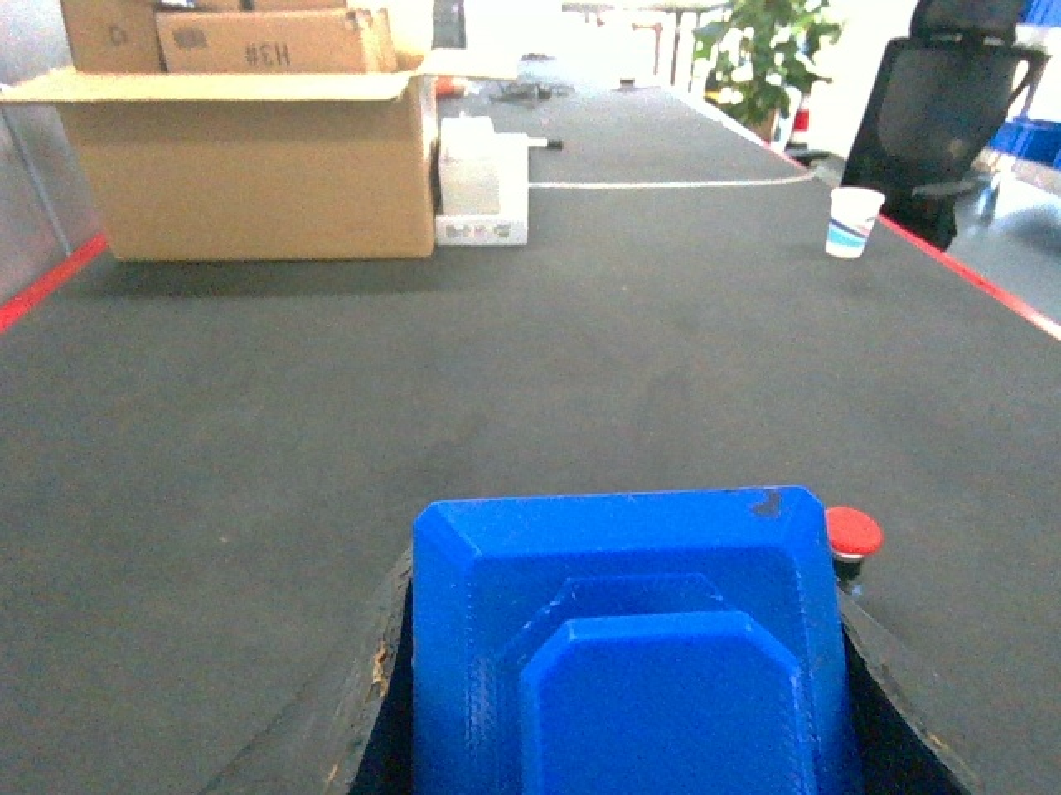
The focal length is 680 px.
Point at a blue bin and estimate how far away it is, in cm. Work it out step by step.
Pixel: (554, 603)
Endpoints: (415, 640), (841, 640)
Span in the image = 841 - 415 = 426 px
Real span ≈ 4.6 cm
Depth = focal length × real span / span in the image = 680 × 4.6 / 426 = 7.3 cm
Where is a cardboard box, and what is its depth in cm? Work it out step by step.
Pixel: (111, 33)
Endpoints: (68, 36), (156, 36)
Span in the image = 156 - 68 = 88 px
Real span ≈ 10.9 cm
Depth = focal length × real span / span in the image = 680 × 10.9 / 88 = 84.2 cm
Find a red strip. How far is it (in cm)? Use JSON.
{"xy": [60, 274], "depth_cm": 94.2}
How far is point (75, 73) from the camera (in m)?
0.844
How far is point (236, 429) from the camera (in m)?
0.648
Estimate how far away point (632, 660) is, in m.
0.063
